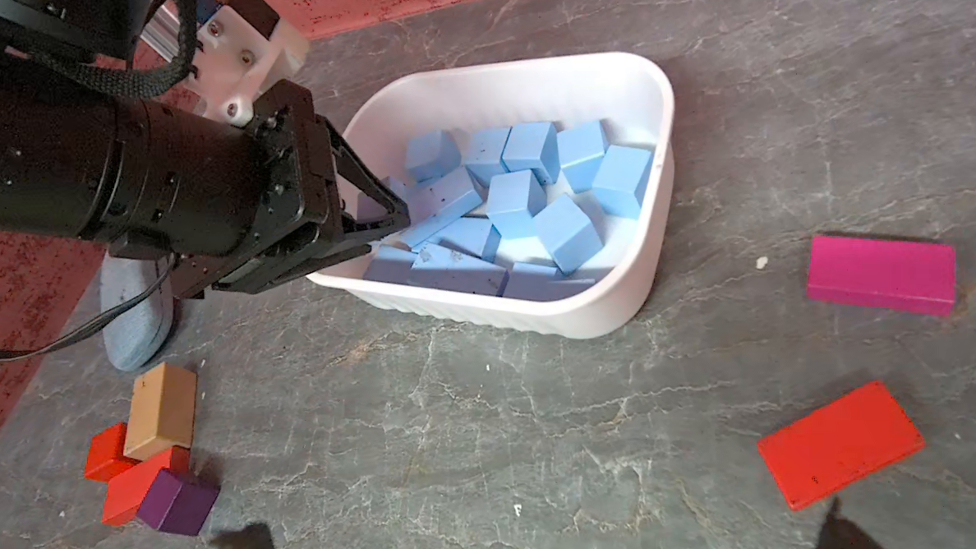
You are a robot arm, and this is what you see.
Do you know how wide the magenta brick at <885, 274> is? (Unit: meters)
Approx. 0.031 m.

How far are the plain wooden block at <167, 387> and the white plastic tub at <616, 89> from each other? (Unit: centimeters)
Approx. 38.2 cm.

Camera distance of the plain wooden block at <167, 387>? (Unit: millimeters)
Approx. 411 mm.

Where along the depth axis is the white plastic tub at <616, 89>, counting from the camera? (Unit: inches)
Approx. 13.9 in.

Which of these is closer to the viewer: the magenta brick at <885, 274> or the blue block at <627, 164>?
The magenta brick.

